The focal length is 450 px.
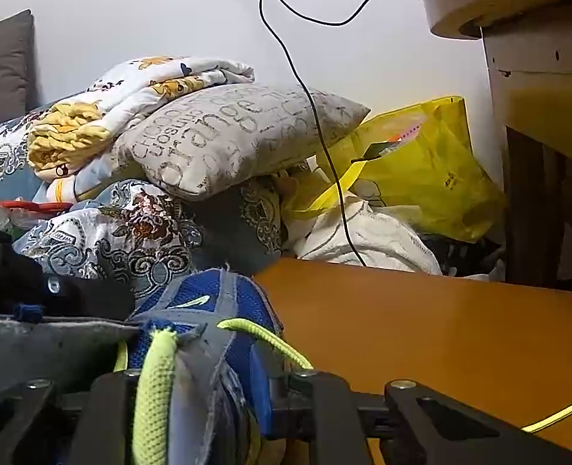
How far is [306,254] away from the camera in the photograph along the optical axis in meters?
0.711

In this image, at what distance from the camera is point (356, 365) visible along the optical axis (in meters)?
0.257

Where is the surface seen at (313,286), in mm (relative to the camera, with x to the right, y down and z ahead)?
(23, 44, 369)

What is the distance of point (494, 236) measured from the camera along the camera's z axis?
82.6 centimetres

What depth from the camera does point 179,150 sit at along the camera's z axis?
0.509 m

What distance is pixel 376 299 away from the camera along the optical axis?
33.0 centimetres

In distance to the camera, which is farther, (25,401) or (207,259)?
(207,259)

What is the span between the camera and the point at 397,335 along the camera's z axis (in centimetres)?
28.0

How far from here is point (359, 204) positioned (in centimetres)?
70.5

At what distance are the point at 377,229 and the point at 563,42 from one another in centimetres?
42.2

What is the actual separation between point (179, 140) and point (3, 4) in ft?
3.172

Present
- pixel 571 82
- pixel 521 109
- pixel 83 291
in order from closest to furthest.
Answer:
pixel 83 291 → pixel 571 82 → pixel 521 109

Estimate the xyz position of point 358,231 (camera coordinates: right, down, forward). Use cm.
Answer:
(11.0, -0.2, 68.0)

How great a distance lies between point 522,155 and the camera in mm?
719

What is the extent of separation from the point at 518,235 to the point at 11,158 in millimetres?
999

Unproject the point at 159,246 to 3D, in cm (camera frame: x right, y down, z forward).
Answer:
(-13.3, 1.4, 46.4)

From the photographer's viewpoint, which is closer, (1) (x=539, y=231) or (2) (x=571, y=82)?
(2) (x=571, y=82)

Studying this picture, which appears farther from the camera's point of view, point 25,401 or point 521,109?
point 521,109

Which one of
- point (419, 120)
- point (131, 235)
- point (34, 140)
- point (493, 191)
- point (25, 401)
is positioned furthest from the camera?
point (419, 120)

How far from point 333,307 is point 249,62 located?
2.493 ft

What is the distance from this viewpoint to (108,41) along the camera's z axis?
976mm

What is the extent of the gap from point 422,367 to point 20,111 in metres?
1.063

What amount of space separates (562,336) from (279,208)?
0.534 meters
